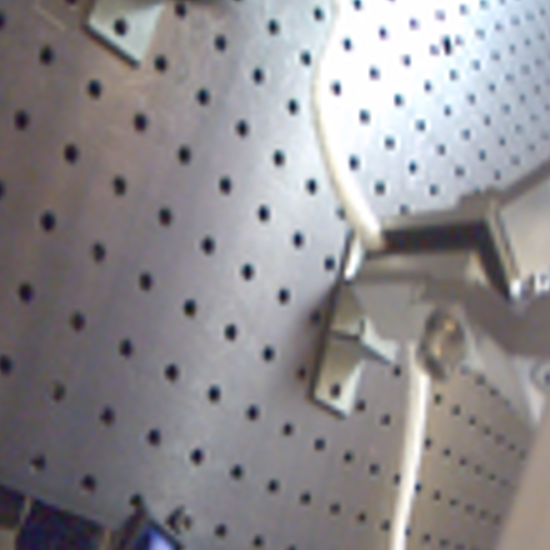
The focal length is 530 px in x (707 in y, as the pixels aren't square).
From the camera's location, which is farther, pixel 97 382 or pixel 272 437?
pixel 272 437

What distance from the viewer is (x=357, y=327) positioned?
30.0 cm

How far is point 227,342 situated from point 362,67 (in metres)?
0.154

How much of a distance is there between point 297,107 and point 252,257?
69 mm

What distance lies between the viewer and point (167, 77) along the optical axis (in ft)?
0.792

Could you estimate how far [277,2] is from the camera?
27.7 centimetres

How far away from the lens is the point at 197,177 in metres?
0.252

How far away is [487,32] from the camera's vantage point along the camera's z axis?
15.57 inches

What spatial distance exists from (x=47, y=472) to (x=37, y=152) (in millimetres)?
105

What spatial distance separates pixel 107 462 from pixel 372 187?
0.639 feet

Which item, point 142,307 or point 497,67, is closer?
point 142,307

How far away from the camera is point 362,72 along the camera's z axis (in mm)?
313

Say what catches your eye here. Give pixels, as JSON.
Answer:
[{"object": "cable", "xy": [347, 187]}]

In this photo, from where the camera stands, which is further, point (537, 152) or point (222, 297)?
point (537, 152)

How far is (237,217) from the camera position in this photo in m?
0.265

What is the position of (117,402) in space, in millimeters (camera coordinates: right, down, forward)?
(-71, 44, 229)

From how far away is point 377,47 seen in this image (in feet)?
1.054

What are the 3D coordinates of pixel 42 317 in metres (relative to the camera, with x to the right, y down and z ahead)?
(-0.099, 0.014, 0.210)
